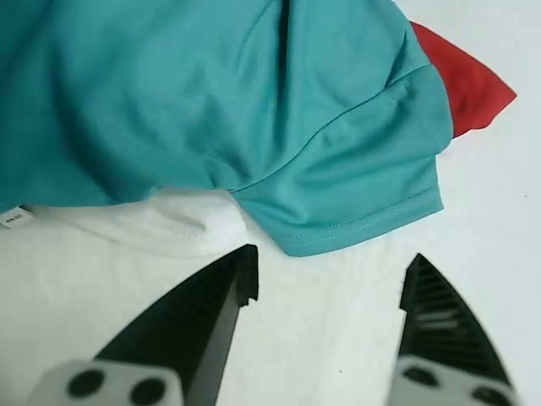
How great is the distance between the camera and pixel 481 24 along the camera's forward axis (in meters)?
0.257

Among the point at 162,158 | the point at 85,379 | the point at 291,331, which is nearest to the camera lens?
the point at 85,379

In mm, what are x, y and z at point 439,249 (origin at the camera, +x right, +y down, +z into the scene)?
(102, 30, 245)

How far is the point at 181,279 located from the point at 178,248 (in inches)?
0.72

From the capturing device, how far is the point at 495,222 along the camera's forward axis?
0.829 feet

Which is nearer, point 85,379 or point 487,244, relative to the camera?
point 85,379

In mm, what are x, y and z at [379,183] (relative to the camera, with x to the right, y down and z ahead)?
(60, -12, 229)

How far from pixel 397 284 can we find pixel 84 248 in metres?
0.184

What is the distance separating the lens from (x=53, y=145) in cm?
19.0

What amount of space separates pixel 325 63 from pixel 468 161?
116 mm

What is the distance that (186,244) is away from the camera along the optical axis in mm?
212

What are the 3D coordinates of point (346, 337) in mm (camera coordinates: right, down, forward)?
(40, 81, 230)

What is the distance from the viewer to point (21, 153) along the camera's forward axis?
189 mm

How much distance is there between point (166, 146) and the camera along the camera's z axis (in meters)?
0.189

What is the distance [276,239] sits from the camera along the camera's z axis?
220 mm

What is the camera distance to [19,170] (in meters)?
0.189

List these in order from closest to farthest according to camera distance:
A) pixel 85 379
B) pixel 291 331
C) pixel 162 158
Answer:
pixel 85 379 < pixel 162 158 < pixel 291 331

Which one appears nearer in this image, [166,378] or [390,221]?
[166,378]

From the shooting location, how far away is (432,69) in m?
0.227

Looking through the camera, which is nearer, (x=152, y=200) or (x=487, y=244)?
(x=152, y=200)

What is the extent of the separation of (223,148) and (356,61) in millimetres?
97

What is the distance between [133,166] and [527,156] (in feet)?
0.823

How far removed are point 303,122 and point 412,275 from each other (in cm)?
12.2
